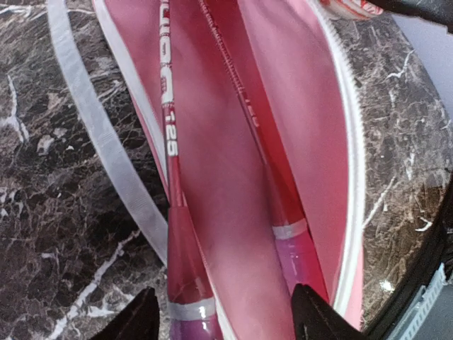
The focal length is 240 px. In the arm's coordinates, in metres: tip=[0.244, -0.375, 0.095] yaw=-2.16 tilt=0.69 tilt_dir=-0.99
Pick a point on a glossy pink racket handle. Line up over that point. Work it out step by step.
Glossy pink racket handle: at (296, 251)
Where the gripper would land: (192, 266)
Offset right in the image ~ 0.060 m
Offset up in the image ~ 0.013 m
Image right, in the arm's axes = (cos(yaw), sin(yaw)) = (cos(-2.16), sin(-2.16)) = (-0.556, -0.831)
Image up, in the arm's axes = (-sin(yaw), cos(yaw)) = (0.831, -0.556)
Move = offset right * image right + offset up * image up = 0.060 * (-0.556, -0.831) + 0.013 * (0.831, -0.556) = (-0.023, -0.057) m
New position = tip + move = (0.244, -0.375) + (-0.023, -0.057) = (0.221, -0.432) m
Distance to move = sqrt((-0.023)**2 + (-0.057)**2) = 0.061 m
Lined up before moving (within 0.02 m)? 0.061 >= 0.02, so no
